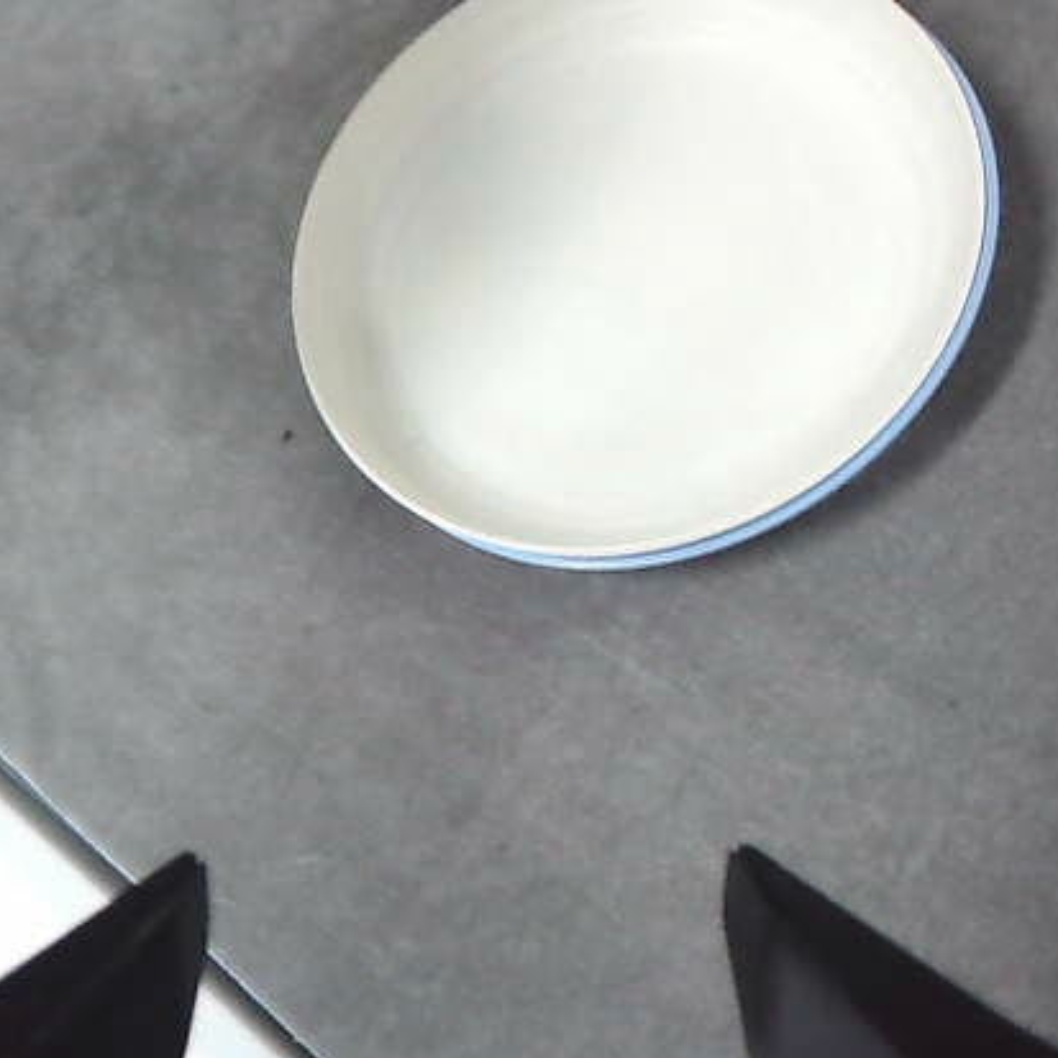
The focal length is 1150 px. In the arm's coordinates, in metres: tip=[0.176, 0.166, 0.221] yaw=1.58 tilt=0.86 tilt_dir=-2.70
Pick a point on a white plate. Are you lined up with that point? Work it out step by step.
White plate: at (644, 257)
Spot straight below the gripper: (805, 1005)
Gap right in the picture ≈ -0.024 m
Gap up in the picture ≈ 0.223 m
Picture right, in the arm's axes = (cos(yaw), sin(yaw)) = (cos(1.58), sin(1.58)) = (-0.009, 1.000)
Picture up, in the arm's axes = (-sin(yaw), cos(yaw)) = (-1.000, -0.009)
Move = gap right · picture right + gap up · picture up = -0.024 · (-0.009, 1.000) + 0.223 · (-1.000, -0.009) = (-0.223, -0.026) m
Goal = tip + move = (0.176, 0.166) + (-0.223, -0.026) = (-0.047, 0.140) m
Length of the move = √((-0.223)² + (-0.026)²) = 0.225 m
Lined up (within 0.02 m)? 0.225 ≥ 0.02, so no
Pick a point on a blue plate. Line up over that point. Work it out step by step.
Blue plate: at (698, 283)
Spot straight below the gripper: (805, 1005)
Gap right in the picture ≈ -0.008 m
Gap up in the picture ≈ 0.209 m
Picture right, in the arm's axes = (cos(yaw), sin(yaw)) = (cos(1.58), sin(1.58)) = (-0.009, 1.000)
Picture up, in the arm's axes = (-sin(yaw), cos(yaw)) = (-1.000, -0.009)
Move = gap right · picture right + gap up · picture up = -0.008 · (-0.009, 1.000) + 0.209 · (-1.000, -0.009) = (-0.209, -0.010) m
Goal = tip + move = (0.176, 0.166) + (-0.209, -0.010) = (-0.033, 0.156) m
Length of the move = √((-0.209)² + (-0.010)²) = 0.209 m
Lined up before moving (within 0.02 m)? 0.209 ≥ 0.02, so no
